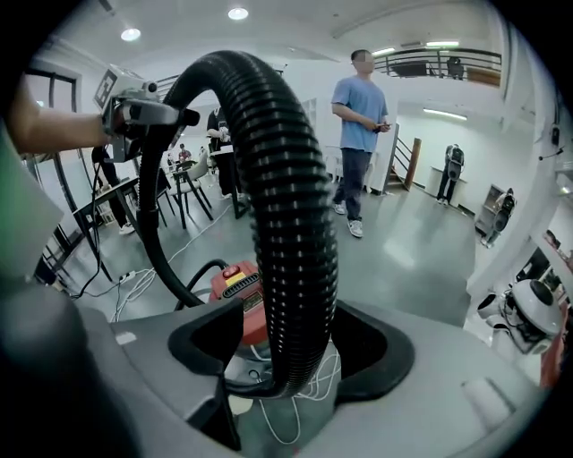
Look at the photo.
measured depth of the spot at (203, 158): 1.25 m.
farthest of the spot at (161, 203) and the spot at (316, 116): The spot at (316, 116).
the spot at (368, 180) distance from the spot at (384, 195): 0.45 m.
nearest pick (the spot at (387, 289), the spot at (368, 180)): The spot at (387, 289).
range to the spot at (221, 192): 2.32 m.
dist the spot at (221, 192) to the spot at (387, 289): 2.69 m.
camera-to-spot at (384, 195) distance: 2.22 m.
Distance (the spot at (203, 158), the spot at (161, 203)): 1.83 m.
